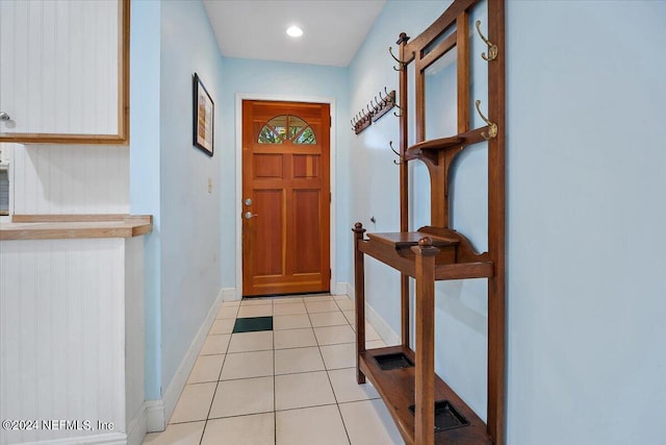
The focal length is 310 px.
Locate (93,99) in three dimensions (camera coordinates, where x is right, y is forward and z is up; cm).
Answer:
(-111, 142, 57)

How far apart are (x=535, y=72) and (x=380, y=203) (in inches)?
59.2

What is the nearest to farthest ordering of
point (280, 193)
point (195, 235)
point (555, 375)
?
1. point (555, 375)
2. point (195, 235)
3. point (280, 193)

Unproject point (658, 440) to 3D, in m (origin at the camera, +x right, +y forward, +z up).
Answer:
(0.71, 0.67, -0.48)

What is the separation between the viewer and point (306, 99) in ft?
10.9

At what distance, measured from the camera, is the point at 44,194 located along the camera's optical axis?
64.7 inches

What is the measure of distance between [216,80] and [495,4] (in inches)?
101

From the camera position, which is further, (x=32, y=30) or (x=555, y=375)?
(x=32, y=30)

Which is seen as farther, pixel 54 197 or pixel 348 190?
pixel 348 190

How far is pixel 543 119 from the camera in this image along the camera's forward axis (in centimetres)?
93

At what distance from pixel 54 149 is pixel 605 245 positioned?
2.37 m

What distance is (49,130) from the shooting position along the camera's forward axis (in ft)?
4.66

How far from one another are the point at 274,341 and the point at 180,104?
5.66 ft

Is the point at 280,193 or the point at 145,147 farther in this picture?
the point at 280,193

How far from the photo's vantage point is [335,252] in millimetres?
3475

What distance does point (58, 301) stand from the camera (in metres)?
1.20

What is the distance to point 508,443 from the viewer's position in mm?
1082

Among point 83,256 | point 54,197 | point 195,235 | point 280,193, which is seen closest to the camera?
point 83,256

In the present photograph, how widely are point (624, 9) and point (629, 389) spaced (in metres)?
0.88

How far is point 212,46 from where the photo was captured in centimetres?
271

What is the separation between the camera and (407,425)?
1.15 m

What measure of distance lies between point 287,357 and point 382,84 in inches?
82.1

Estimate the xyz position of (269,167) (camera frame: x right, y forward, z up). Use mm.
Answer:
(-707, 3383, 610)
